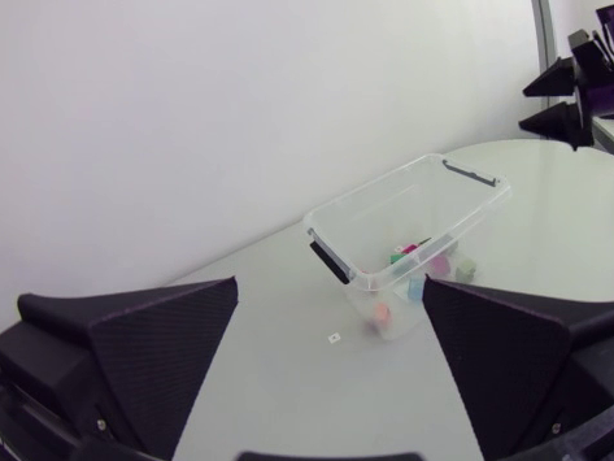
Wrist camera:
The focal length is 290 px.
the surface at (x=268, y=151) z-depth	0.678 metres.
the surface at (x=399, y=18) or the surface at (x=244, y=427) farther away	The surface at (x=399, y=18).
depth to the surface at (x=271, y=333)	0.508 metres.
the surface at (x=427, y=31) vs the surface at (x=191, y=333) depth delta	0.591 metres.
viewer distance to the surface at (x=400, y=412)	0.325 metres.
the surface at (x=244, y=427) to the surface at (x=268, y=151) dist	0.577 metres.
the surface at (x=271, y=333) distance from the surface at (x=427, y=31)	0.882 metres.
